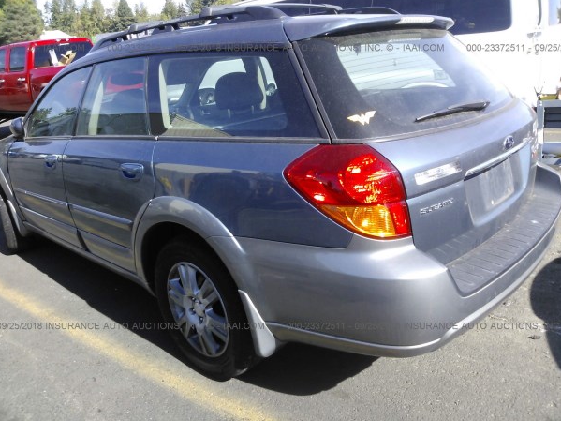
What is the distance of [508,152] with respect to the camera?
2.70 m

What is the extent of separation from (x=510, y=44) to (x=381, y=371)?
5410 millimetres

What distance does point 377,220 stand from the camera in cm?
214

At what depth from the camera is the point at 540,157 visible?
4874mm

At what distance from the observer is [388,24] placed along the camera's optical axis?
2.62m

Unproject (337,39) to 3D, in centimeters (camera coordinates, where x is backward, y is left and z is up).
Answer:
(-244, -26, 77)

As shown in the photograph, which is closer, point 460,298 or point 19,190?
point 460,298

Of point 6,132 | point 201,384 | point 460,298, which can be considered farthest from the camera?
point 6,132

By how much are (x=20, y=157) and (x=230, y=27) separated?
2.42 meters

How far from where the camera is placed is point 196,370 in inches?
119

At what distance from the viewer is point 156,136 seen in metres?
2.96

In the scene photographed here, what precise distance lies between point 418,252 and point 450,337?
383 mm

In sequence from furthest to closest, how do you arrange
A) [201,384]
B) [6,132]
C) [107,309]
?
1. [6,132]
2. [107,309]
3. [201,384]

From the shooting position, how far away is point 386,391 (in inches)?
106

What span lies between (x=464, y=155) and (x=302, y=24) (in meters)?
0.93

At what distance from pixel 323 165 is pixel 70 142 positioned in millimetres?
2175

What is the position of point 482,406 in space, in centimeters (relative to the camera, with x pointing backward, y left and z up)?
(-252, -94, -91)

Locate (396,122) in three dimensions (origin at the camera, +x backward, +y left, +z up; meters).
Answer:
(-2.31, -0.50, 0.38)

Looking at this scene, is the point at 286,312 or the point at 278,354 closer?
the point at 286,312

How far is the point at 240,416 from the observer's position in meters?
2.62

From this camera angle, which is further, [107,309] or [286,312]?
[107,309]

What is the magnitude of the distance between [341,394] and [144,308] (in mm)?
1698

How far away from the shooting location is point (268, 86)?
2.52 meters
